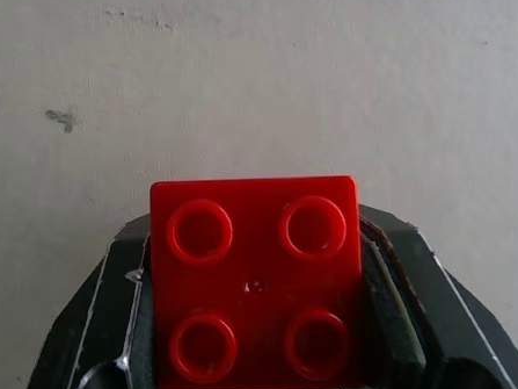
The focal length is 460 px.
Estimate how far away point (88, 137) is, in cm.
12.3
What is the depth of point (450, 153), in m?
0.131
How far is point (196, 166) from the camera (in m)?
0.124
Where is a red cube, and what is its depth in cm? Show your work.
Location: (256, 257)
Edges: (153, 288), (360, 281)
Apparent size = sqrt((360 - 153)^2 + (288 - 281)^2) = 207 px
True size ≈ 3.1 cm
Distance from the camera = focal length * true size / apparent size = 460 * 3.1 / 207 = 6.9 cm
